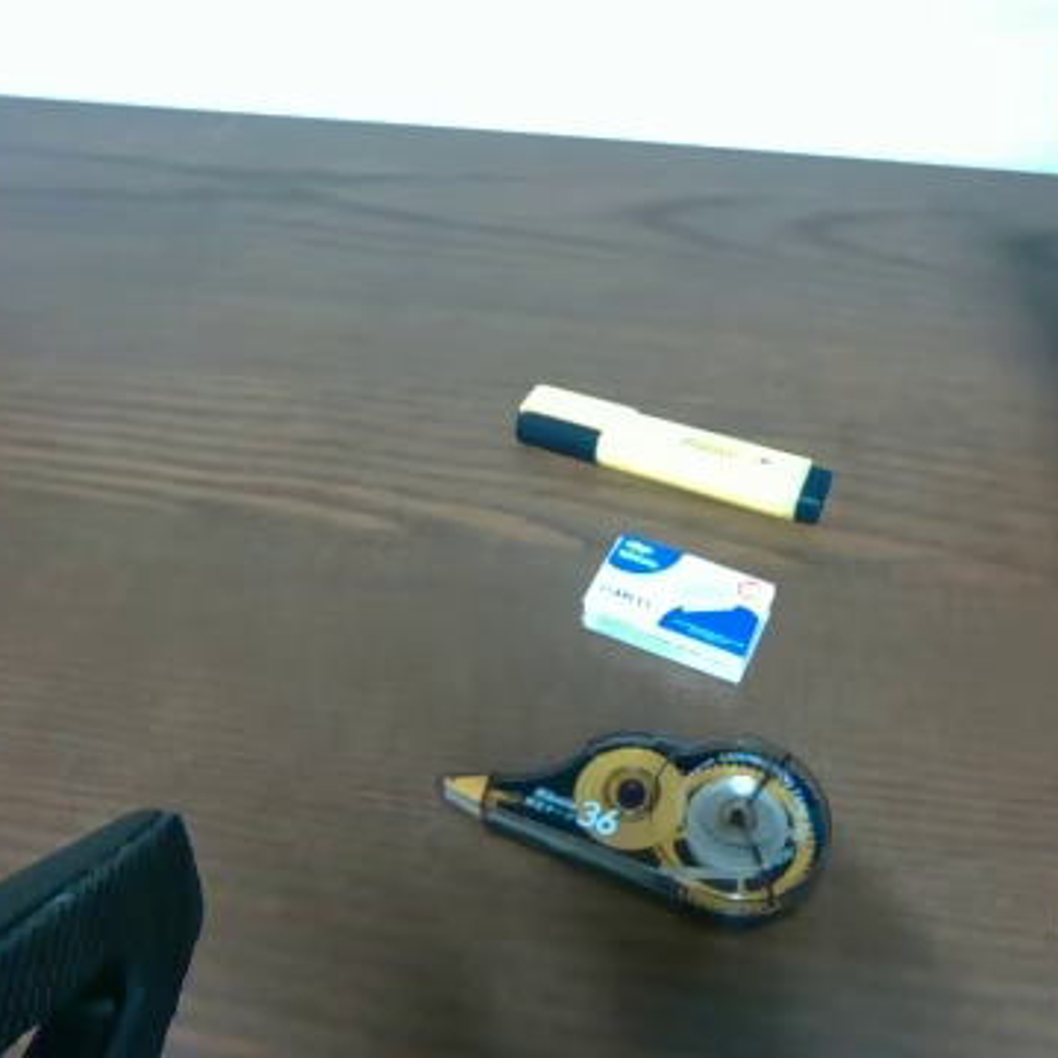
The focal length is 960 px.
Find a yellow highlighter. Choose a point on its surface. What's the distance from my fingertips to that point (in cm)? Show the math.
Where the fingertips would meet: at (618, 869), depth: about 9.5 cm
Yellow highlighter: at (571, 424), depth: about 35.0 cm
Forward = object depth - fingertip depth = 35.0 - 9.5 = 25.5 cm
Right of the fingertips: about -2.0 cm
Down from the fingertips: about -7.3 cm
Straight-line distance = sqrt(forward^2 + right^2 + down^2) = sqrt(25.5^2 + (-2.0)^2 + (-7.3)^2) = 26.6 cm
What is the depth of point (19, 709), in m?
0.268
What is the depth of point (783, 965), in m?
0.227
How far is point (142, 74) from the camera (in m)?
0.582
